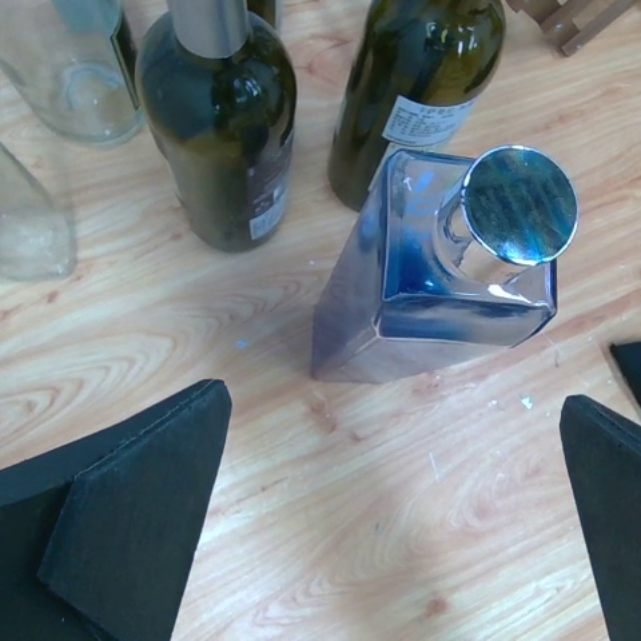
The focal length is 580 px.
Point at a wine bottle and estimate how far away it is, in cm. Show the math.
Location: (217, 87)
Edges: (150, 125), (293, 125)
Span in the image = 293 - 150 = 143 px
Actual span: about 6.6 cm
Distance from the camera = focal length * actual span / span in the image = 580 * 6.6 / 143 = 26.8 cm
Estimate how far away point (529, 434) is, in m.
0.471
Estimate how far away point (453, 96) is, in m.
0.298
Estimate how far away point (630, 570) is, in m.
0.103
